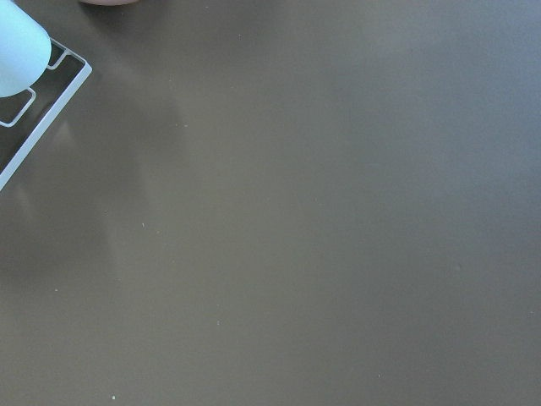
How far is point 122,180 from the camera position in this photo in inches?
15.58

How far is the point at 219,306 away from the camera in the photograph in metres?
0.38

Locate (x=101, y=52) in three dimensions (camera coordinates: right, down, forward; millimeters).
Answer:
(-179, -161, 414)

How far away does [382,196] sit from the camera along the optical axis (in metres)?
0.41

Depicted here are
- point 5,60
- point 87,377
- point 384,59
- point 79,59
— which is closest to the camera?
point 5,60

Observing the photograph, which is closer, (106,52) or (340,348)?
(340,348)

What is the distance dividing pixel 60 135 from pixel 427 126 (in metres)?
0.38

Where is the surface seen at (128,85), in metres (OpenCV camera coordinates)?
(-0.148, -0.126, 0.411)

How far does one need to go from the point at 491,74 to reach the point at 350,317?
312 mm

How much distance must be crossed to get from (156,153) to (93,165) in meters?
0.06

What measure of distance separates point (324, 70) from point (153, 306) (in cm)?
30.1

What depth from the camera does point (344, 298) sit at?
393mm

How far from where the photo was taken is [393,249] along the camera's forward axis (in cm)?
40.3

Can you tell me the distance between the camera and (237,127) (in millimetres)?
411

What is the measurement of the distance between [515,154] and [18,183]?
519 millimetres

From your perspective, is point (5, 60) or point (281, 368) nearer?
point (5, 60)

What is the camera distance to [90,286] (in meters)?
0.38

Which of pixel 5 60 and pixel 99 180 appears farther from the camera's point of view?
pixel 99 180

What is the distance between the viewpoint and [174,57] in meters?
0.42

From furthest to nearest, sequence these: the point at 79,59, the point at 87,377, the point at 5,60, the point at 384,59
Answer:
the point at 384,59, the point at 79,59, the point at 87,377, the point at 5,60

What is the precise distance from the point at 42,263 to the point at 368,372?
0.33 m

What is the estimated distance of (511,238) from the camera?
41.2 cm

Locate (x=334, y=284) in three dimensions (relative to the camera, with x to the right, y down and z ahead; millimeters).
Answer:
(64, 79, 394)
